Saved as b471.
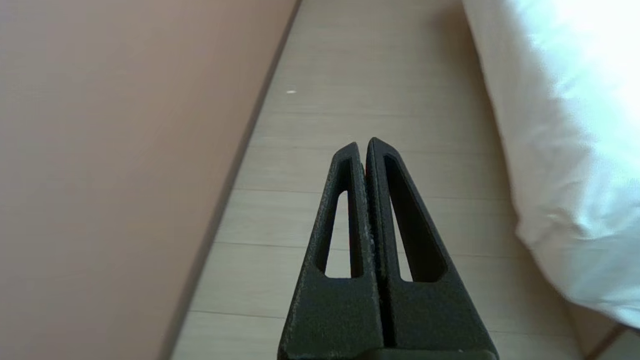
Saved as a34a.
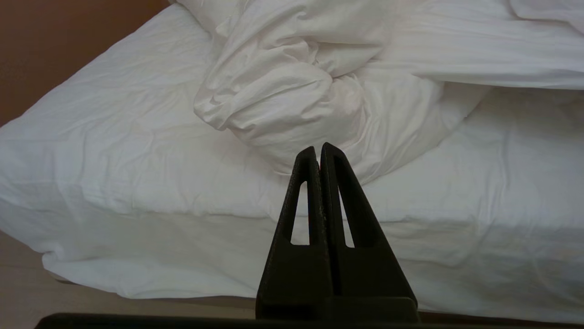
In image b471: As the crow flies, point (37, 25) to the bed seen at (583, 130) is 0.725 m.
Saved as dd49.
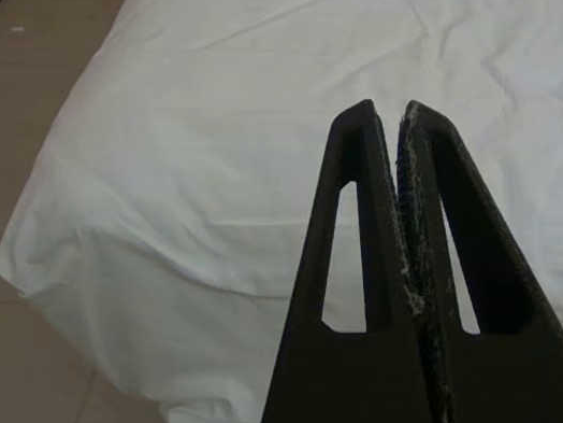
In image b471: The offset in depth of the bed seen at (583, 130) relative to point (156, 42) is -0.275 m.
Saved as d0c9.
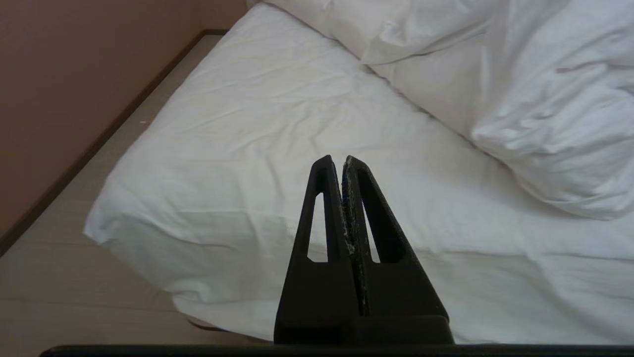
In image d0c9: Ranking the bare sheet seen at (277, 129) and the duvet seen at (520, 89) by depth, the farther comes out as the bare sheet.
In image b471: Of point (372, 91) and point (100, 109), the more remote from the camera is point (372, 91).
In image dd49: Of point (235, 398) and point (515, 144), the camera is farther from point (235, 398).
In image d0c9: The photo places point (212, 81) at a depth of 0.690 m.
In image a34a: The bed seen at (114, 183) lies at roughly 0.495 m from the camera.
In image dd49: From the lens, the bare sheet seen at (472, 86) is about 0.495 m away.
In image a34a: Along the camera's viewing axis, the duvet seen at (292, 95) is 0.356 m out.
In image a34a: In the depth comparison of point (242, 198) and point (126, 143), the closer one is point (242, 198).
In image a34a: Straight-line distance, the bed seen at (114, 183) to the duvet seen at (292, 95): 0.344 m.
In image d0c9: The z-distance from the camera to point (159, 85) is 1.841 m.
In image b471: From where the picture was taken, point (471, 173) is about 1.227 m away.
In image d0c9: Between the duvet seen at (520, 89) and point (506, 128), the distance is 0.047 m.
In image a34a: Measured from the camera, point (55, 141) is 0.553 m away.
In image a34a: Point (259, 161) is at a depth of 0.485 m.
